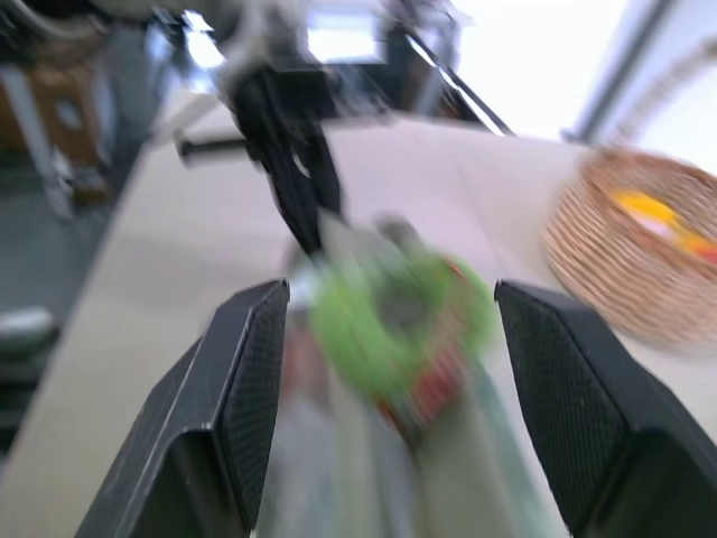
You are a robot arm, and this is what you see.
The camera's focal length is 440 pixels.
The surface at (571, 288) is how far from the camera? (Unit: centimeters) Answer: Approximately 44.8 centimeters.
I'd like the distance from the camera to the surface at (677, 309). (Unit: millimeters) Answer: That's 389 millimeters.
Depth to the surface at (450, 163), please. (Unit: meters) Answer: Approximately 0.605 meters.
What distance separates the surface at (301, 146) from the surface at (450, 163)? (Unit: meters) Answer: roughly 0.413 meters
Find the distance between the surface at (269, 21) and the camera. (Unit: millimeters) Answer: The depth is 227 millimeters.
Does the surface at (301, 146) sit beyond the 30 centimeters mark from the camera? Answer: No.
